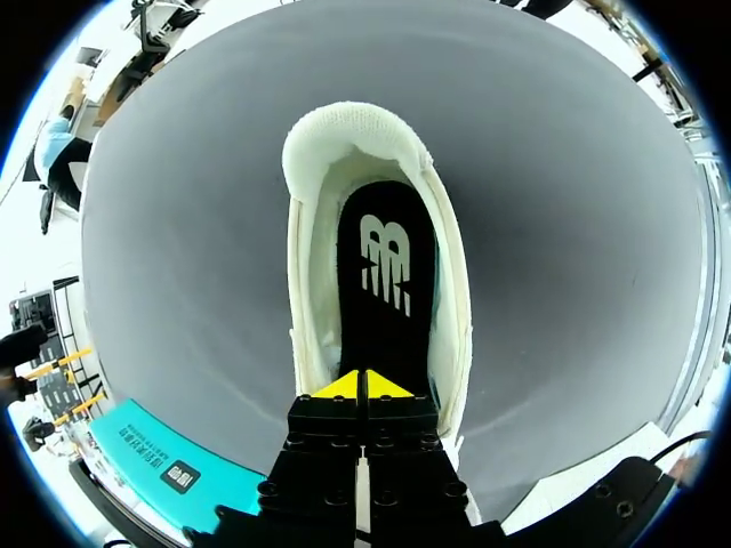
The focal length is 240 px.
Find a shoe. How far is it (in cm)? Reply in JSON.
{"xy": [377, 267], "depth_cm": 13.8}
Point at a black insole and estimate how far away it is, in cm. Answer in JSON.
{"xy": [386, 244], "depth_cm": 13.3}
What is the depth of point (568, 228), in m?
0.151
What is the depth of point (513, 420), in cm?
18.0
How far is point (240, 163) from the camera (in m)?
0.186
